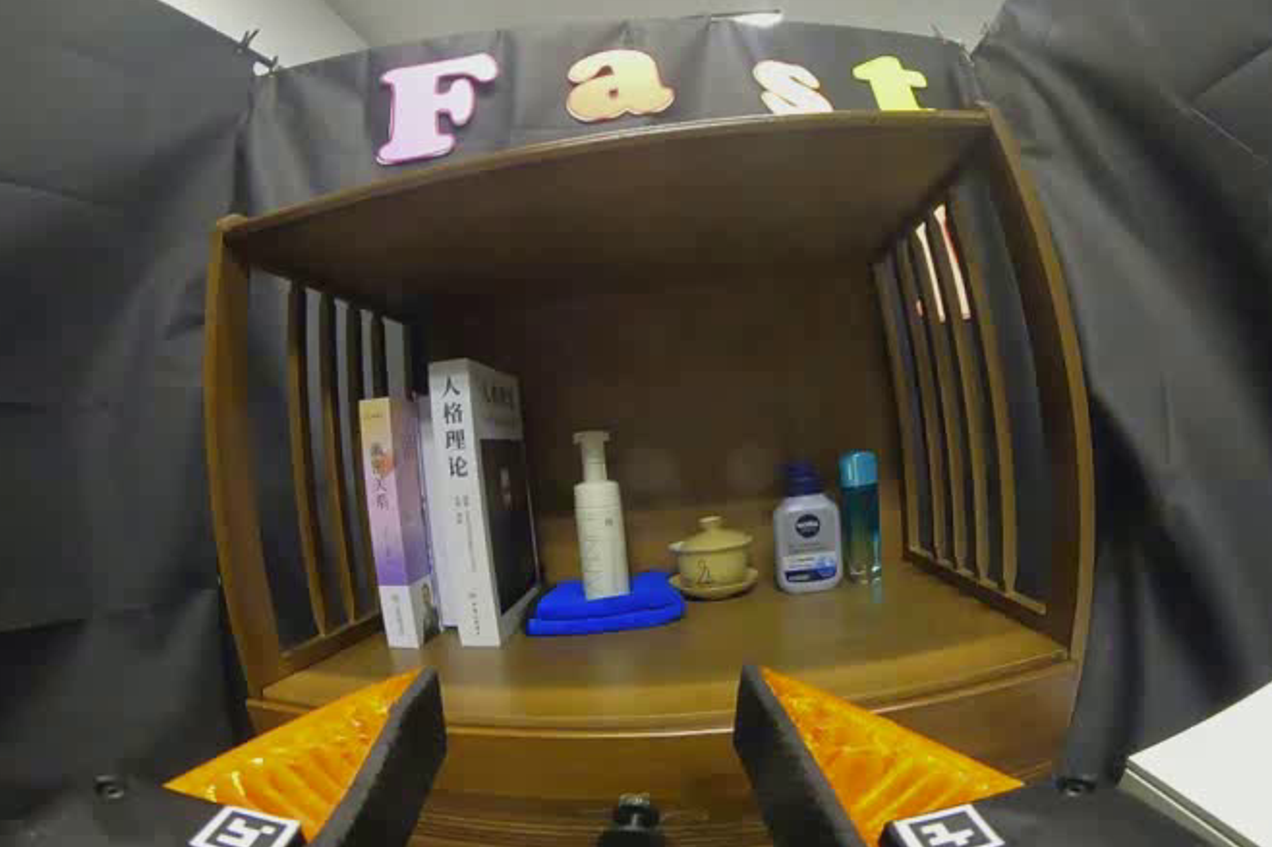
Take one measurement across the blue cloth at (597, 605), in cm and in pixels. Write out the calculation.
Physical size: about 12.7 cm
Endpoints: (532, 613), (680, 595)
Apparent size = sqrt((680 - 532)^2 + (613 - 595)^2) = 149 px
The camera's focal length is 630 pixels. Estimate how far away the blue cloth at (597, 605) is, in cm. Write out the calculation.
Distance from the camera = focal length * physical size / apparent size = 630 * 12.7 / 149 = 53.7 cm
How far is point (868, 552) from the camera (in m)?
0.55
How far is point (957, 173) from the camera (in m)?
0.38
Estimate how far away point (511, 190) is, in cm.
40.6
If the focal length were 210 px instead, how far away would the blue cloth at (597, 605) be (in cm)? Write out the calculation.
Distance from the camera = focal length * physical size / apparent size = 210 * 12.7 / 149 = 17.9 cm
